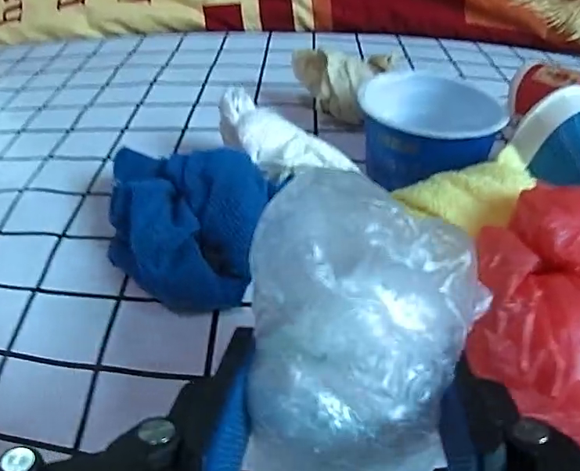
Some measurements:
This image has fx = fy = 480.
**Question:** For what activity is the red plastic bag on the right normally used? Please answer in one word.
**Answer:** Carrying

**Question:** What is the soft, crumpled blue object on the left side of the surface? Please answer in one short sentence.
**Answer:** It is a bunched-up blue cloth.

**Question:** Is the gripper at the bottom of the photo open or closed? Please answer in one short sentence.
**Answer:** The gripper is open, with its fingers spread apart.

**Question:** Calculate the distance from point (x=382, y=69) to the white bag at (x=278, y=140). Measure in centimetres. Digits only.
**Answer:** 12.0

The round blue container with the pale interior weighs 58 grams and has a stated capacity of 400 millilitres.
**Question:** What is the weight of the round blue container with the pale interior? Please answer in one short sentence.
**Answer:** The container weighs 58 grams.

